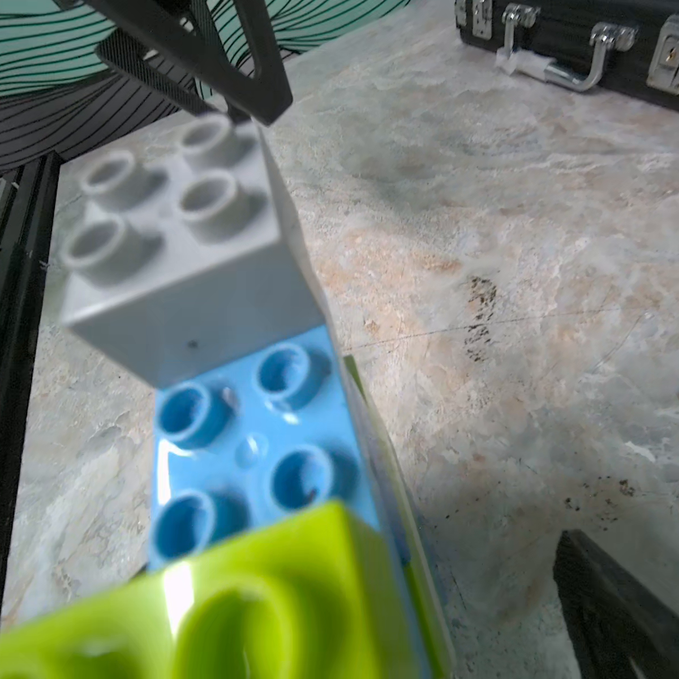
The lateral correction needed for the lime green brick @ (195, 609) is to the left.
